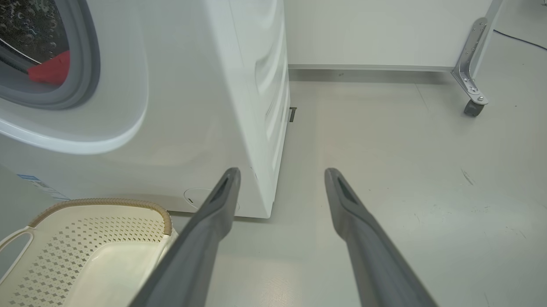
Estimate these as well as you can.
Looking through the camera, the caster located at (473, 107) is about 0.599 meters away.
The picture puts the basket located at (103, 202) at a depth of 0.358 meters.
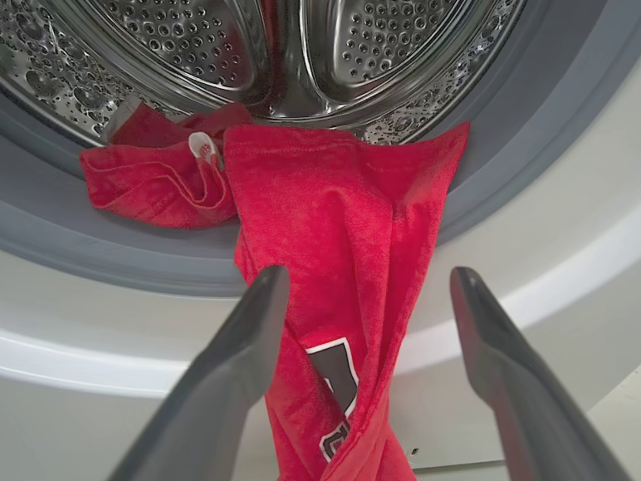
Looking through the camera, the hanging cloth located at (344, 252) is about 0.180 meters away.
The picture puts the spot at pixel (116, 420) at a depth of 0.279 meters.
